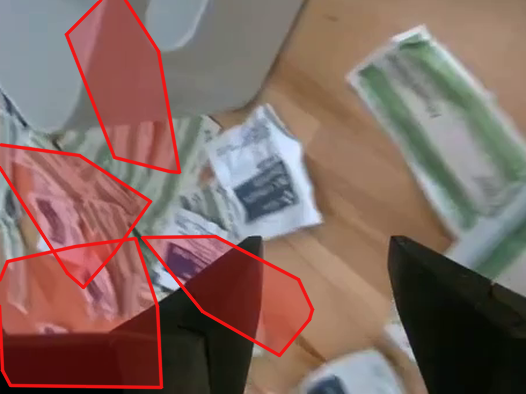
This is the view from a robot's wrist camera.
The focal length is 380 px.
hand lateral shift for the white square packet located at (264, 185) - left by 2.5 cm
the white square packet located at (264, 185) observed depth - 16.9 cm
